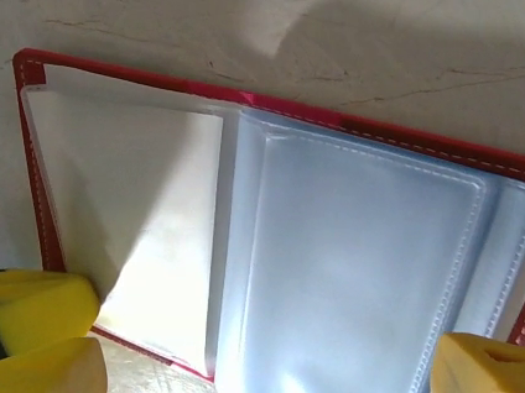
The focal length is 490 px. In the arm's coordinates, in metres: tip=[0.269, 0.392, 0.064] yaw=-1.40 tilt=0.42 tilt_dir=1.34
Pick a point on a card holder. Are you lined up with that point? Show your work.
Card holder: pixel (364, 289)
Spot straight below the gripper: (323, 272)
Offset right in the picture: about 0.012 m
Offset up in the picture: about -0.003 m
Picture right, in the arm's axes = (cos(yaw), sin(yaw)) = (cos(-1.40), sin(-1.40)) = (0.170, -0.985)
Picture up, in the arm's axes = (-sin(yaw), cos(yaw)) = (0.985, 0.170)
Move = offset right * picture right + offset up * picture up = 0.012 * (0.170, -0.985) + (-0.003) * (0.985, 0.170) = (-0.001, -0.012) m
Target = tip + move = (0.269, 0.392) + (-0.001, -0.012) = (0.268, 0.380) m
Distance to move = sqrt((-0.001)^2 + (-0.012)^2) = 0.012 m
Lined up (within 0.02 m)? 0.012 < 0.02, so yes
